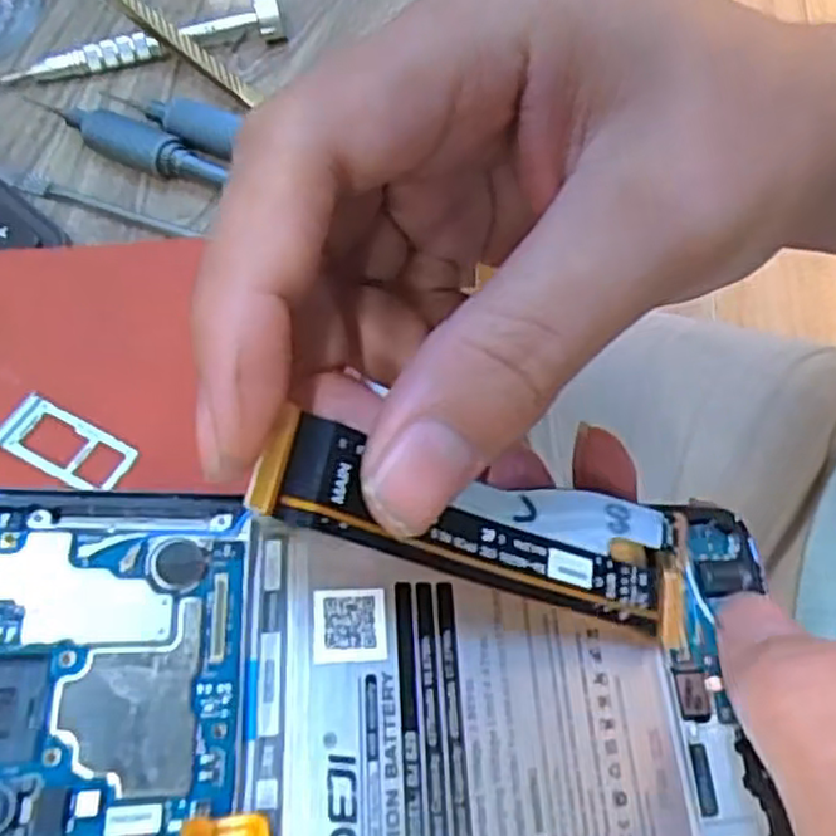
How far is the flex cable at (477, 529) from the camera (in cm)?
15.7
